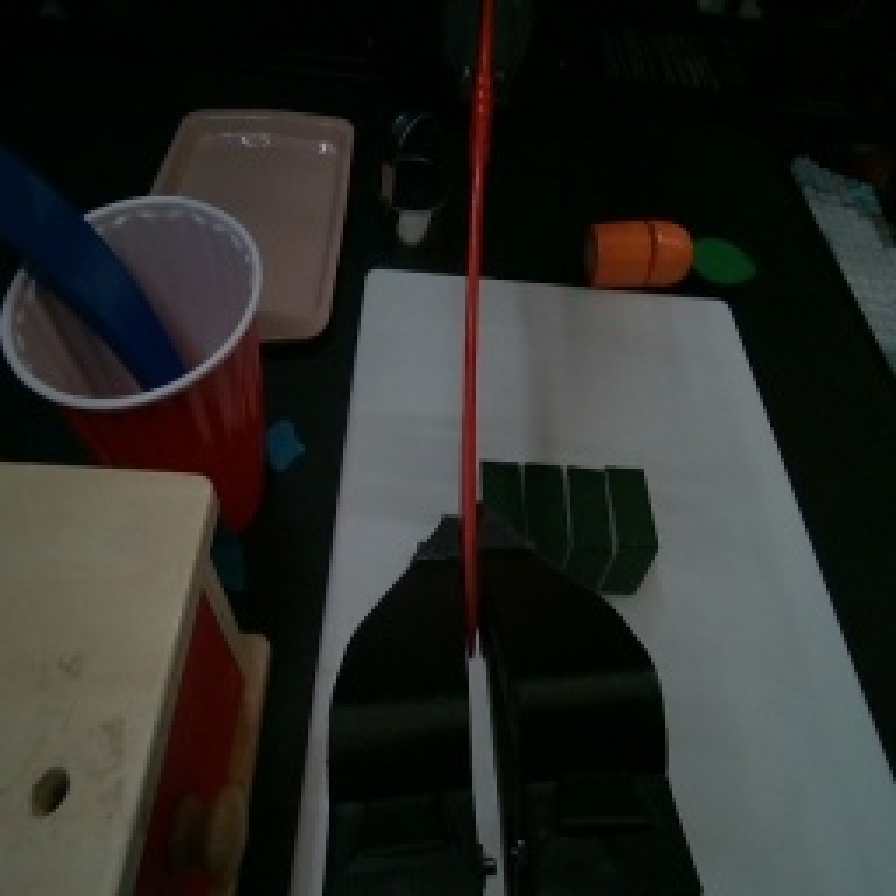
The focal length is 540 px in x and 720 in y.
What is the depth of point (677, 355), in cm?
35.4
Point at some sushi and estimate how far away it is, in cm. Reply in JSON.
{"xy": [561, 516], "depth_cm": 24.5}
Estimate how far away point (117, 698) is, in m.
0.141
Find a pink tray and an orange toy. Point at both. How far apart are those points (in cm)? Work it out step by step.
Pink tray: at (264, 173), depth ≈ 41.2 cm
Orange toy: at (635, 250), depth ≈ 36.7 cm
Difference across the image ≈ 27.5 cm
Depth difference = 41.2 − 36.7 = 4.5 cm
Total distance = √(difference across the image² + depth difference²) = √(27.5² + 4.5²) = 27.9 cm
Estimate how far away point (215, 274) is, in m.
0.248
